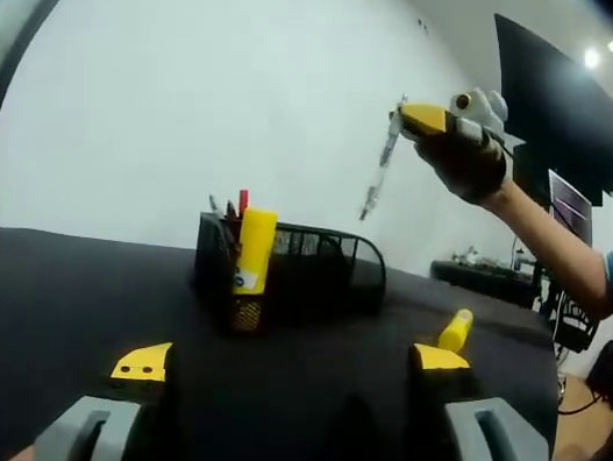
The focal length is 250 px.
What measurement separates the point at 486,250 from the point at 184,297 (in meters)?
2.174

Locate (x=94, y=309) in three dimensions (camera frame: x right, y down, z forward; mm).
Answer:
(-204, 74, 165)

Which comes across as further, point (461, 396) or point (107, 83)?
point (107, 83)

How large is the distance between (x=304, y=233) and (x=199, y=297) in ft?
0.554

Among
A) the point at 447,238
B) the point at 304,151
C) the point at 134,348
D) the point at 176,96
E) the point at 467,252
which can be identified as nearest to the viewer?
the point at 134,348

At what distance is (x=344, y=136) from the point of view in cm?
79.2

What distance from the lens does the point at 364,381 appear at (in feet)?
0.524

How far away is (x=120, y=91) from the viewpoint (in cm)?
39.3

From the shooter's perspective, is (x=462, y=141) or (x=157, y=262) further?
(x=157, y=262)

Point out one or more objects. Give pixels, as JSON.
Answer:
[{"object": "black mesh holder", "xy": [305, 264]}, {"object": "black tabletop", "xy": [43, 296]}, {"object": "slim grey pen", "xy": [382, 169]}]

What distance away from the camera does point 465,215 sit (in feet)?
4.529

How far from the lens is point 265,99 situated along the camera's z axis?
2.043 ft

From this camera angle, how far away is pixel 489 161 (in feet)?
0.733

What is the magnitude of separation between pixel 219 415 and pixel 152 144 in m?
0.570

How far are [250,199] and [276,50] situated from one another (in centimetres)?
47.7

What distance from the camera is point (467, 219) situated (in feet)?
4.566

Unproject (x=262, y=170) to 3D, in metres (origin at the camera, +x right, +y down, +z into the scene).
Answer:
(-0.118, -0.162, 0.650)

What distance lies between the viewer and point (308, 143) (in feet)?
2.365
